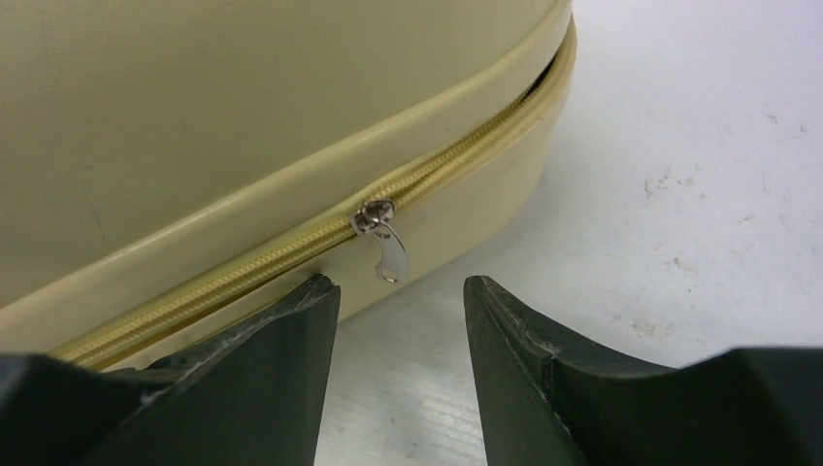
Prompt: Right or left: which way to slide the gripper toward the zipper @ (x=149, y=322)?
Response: Left.

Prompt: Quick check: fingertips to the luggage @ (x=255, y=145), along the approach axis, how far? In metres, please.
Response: 0.006 m.

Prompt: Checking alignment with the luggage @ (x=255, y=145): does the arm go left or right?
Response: Left.

